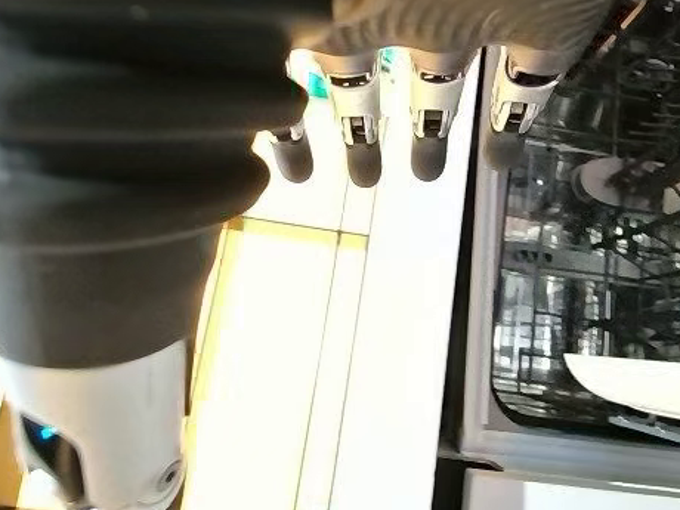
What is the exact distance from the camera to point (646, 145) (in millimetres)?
484

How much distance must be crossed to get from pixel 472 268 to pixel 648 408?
0.14 meters

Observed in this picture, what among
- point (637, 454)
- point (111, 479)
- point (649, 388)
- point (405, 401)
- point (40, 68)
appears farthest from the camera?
point (637, 454)

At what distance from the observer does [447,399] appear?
0.30 meters

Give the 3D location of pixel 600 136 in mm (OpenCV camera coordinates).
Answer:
(288, -129, 520)

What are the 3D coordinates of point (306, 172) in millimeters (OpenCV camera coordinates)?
(-12, -29, 172)

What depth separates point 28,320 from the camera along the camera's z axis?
5.7 cm

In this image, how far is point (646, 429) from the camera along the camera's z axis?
243 mm

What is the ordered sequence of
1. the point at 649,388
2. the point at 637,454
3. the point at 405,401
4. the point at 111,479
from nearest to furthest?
the point at 111,479
the point at 649,388
the point at 405,401
the point at 637,454

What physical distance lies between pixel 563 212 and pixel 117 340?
52.6cm

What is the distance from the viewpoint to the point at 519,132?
0.15 metres

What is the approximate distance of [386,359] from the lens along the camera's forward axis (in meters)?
0.25

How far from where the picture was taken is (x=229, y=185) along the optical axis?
63 mm

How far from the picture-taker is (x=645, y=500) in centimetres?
25.5

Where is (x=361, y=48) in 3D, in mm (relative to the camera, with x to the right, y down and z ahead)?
(4, -37, 90)

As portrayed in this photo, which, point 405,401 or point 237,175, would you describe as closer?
point 237,175

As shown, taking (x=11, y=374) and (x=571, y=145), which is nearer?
(x=11, y=374)

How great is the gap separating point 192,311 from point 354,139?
0.11 metres

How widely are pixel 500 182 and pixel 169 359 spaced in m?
0.33

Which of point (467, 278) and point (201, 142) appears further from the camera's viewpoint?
point (467, 278)

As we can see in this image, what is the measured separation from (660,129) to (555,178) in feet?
0.34

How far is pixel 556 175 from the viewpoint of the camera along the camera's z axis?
520 mm

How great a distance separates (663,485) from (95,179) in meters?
0.38
